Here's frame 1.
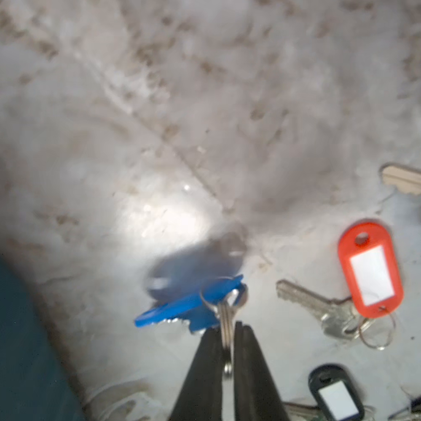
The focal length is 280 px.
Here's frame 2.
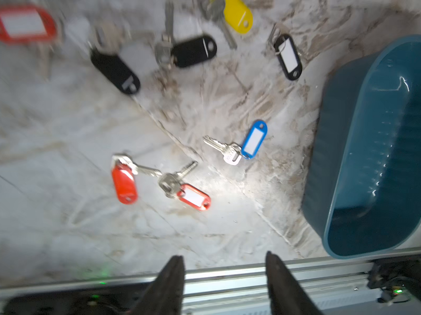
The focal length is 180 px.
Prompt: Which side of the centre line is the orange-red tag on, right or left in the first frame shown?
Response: Right.

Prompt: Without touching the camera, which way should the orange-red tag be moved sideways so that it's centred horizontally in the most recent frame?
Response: Right.

